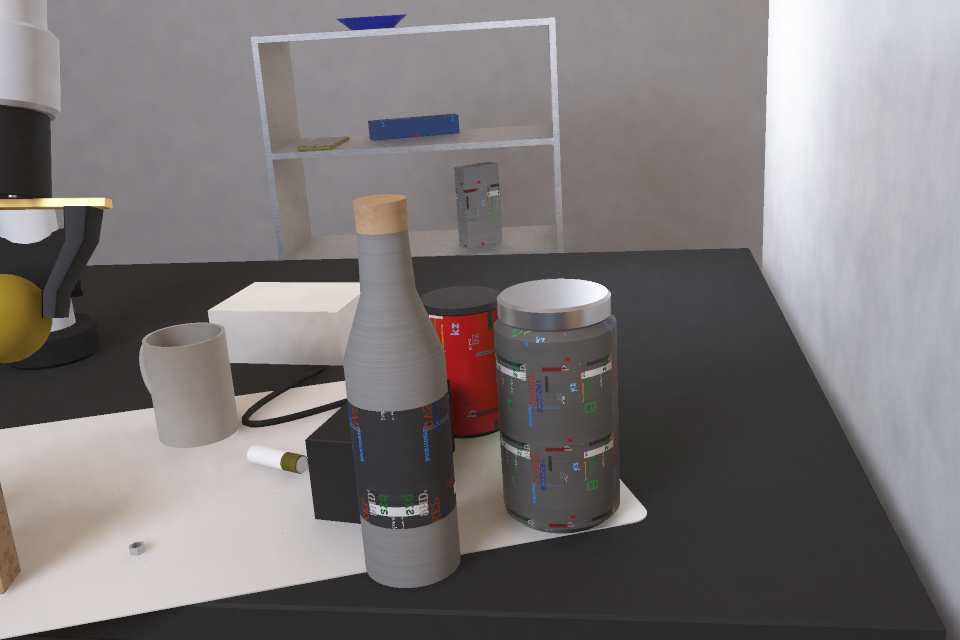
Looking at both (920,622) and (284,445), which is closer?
(920,622)

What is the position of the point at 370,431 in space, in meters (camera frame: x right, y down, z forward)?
(-0.063, 0.064, 0.555)

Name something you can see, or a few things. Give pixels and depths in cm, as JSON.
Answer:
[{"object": "jar", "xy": [558, 404], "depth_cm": 59.7}, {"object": "mug", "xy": [190, 384], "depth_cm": 78.4}]

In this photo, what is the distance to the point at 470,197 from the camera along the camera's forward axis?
6.771 feet

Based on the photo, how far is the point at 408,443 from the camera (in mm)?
554

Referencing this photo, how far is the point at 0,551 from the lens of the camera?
1.970 feet

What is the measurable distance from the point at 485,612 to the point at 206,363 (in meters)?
0.350

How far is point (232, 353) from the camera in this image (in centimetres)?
99.5

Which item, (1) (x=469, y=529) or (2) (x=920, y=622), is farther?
(1) (x=469, y=529)

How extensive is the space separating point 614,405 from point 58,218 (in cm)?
346.9

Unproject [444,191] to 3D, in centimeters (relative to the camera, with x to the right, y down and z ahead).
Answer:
(-12.9, -46.8, 351.7)

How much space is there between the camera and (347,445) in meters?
0.642

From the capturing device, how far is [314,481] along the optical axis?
659 millimetres

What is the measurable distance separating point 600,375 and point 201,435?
14.50 inches

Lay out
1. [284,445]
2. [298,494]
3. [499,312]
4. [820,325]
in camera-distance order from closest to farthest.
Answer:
1. [499,312]
2. [298,494]
3. [284,445]
4. [820,325]

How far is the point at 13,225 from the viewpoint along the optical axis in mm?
1000

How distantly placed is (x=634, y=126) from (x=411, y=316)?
300.1 cm

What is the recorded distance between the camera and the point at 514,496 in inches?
25.00
